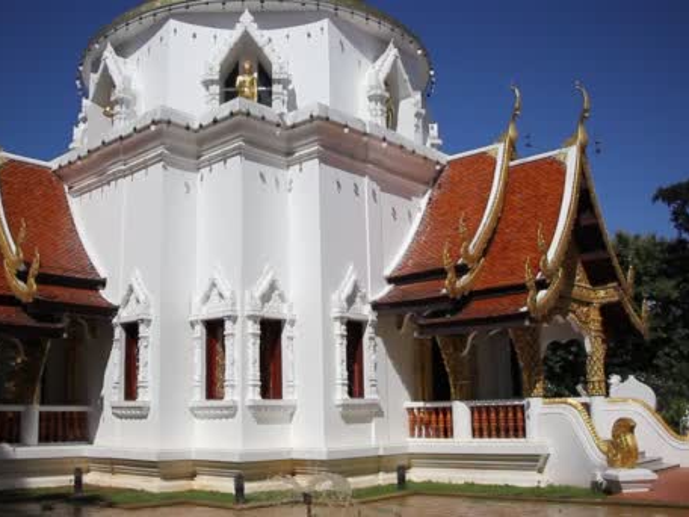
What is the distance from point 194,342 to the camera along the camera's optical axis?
39.5 ft

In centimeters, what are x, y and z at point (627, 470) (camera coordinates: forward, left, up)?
(1047, -343, -257)

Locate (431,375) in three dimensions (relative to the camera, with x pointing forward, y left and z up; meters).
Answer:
(13.48, -1.37, -1.85)

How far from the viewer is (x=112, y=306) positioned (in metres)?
12.6

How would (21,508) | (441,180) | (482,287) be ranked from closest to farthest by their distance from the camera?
1. (21,508)
2. (482,287)
3. (441,180)

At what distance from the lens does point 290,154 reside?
1270 centimetres

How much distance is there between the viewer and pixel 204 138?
41.1ft

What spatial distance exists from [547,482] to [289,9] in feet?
27.5

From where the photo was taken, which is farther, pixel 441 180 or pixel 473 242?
pixel 441 180

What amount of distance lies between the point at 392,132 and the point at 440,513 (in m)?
6.24

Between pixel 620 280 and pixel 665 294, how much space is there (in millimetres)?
21758

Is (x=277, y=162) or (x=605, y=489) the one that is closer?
(x=605, y=489)

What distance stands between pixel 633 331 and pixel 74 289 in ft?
31.8

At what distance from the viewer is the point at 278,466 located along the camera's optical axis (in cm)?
1138

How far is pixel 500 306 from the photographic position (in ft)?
38.7

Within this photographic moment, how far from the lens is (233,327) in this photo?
11559 mm

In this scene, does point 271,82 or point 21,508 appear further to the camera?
point 271,82

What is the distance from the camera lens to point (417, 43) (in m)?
16.0

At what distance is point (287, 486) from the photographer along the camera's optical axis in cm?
1120

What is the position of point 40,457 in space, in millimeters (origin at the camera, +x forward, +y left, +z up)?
(12076, 4389, -2867)

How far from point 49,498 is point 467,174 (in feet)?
26.9

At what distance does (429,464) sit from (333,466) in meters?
1.81

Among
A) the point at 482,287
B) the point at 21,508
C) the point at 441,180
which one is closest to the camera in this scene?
the point at 21,508
